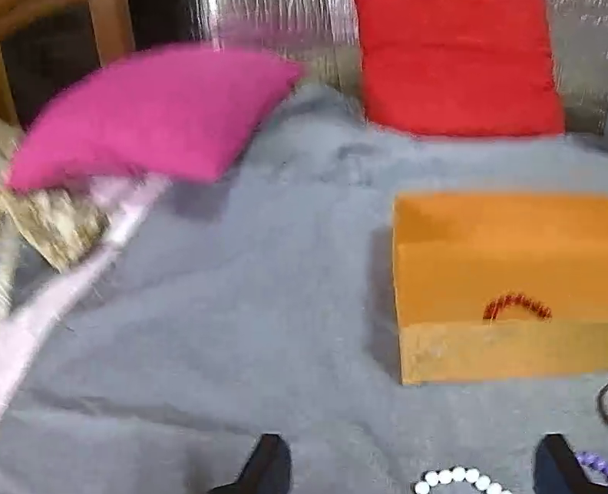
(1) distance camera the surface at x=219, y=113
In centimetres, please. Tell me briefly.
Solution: It's 58.2 centimetres away.
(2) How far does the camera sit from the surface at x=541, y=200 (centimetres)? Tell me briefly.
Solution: The depth is 44.9 centimetres.
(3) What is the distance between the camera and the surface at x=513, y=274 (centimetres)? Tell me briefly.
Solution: Looks like 43.1 centimetres.
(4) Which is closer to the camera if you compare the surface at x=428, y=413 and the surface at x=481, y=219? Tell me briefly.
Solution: The closer one is the surface at x=428, y=413.
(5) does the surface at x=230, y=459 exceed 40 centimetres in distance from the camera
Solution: no
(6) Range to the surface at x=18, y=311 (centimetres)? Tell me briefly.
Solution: It's roughly 58.0 centimetres from the lens.
